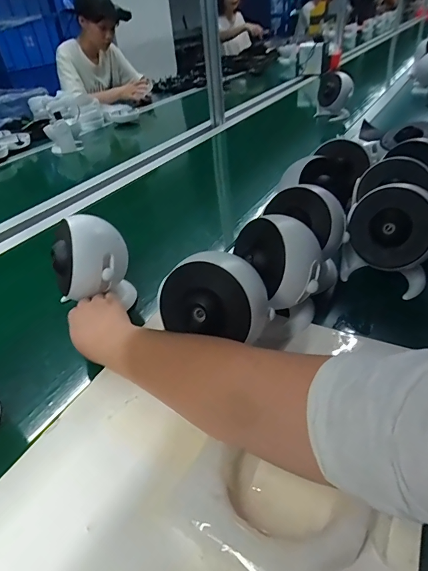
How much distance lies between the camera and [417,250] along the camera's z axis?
1.591 ft

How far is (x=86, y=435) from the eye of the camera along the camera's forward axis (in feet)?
1.276

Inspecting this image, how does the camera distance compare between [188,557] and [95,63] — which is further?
[95,63]

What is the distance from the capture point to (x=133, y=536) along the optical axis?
30.4cm

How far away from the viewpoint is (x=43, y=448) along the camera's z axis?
38.2cm

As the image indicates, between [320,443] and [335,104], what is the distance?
1.299m

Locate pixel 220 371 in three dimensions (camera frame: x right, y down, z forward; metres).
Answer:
(0.005, 0.068, 0.296)

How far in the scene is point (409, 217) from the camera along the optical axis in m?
0.475

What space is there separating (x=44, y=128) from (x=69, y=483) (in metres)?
1.182

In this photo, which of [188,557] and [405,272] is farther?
[405,272]

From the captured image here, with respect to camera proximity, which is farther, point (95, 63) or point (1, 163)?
point (95, 63)

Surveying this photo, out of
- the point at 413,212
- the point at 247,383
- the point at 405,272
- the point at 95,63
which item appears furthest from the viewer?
the point at 95,63

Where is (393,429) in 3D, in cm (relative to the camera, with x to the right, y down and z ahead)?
(9.6, 7.7, 20.0)

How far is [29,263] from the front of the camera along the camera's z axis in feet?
2.447

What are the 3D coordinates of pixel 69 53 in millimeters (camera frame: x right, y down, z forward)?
(-653, -1044, 1694)

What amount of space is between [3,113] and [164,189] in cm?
72.4

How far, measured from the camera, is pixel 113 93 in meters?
1.720

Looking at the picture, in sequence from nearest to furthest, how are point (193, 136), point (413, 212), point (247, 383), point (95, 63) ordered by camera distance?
point (247, 383) → point (413, 212) → point (193, 136) → point (95, 63)

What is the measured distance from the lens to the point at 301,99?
6.946 ft

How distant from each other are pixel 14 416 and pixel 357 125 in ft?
3.551

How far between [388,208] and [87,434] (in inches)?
17.73

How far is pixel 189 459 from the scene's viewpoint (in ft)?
1.089

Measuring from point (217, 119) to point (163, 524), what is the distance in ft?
4.257
